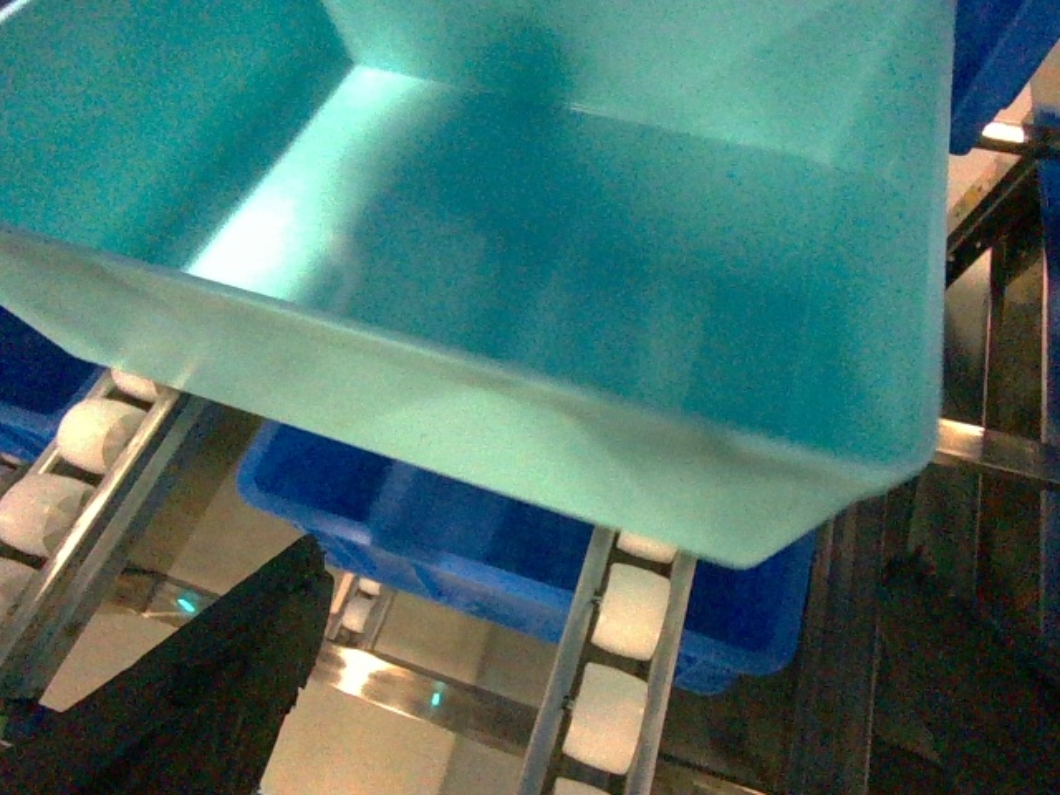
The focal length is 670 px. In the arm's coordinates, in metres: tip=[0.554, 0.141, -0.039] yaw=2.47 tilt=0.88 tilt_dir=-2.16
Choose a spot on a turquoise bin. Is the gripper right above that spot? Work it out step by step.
Turquoise bin: pixel (587, 260)
Where the gripper would land: (613, 610)
Offset right in the picture ≈ -0.010 m
Offset up in the picture ≈ 0.157 m
Picture right, in the arm's axes = (cos(yaw), sin(yaw)) = (cos(2.47), sin(2.47)) = (-0.783, 0.622)
Picture up, in the arm's axes = (-sin(yaw), cos(yaw)) = (-0.622, -0.783)
Move = offset right · picture right + offset up · picture up = -0.010 · (-0.783, 0.622) + 0.157 · (-0.622, -0.783) = (-0.090, -0.129) m
Goal = tip + move = (0.554, 0.141) + (-0.090, -0.129) = (0.464, 0.012) m
Distance to move = √((-0.090)² + (-0.129)²) = 0.157 m
Lined up (within 0.02 m)? 0.157 ≥ 0.02, so no
